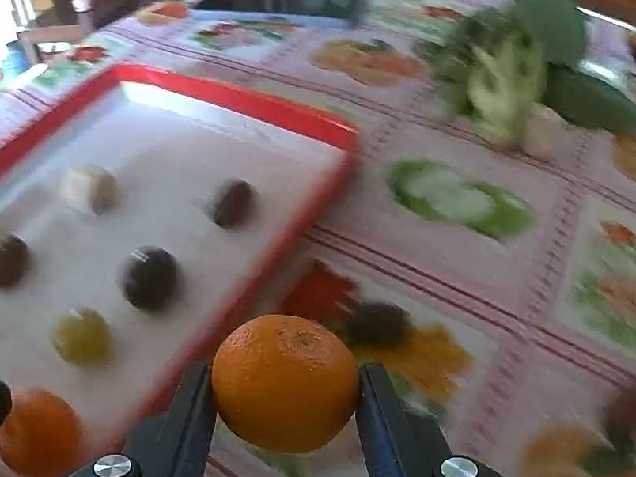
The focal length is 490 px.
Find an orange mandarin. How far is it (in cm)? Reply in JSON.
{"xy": [286, 384], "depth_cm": 10.2}
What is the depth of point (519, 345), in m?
0.190
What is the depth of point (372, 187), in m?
0.260
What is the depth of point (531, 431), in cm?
16.5
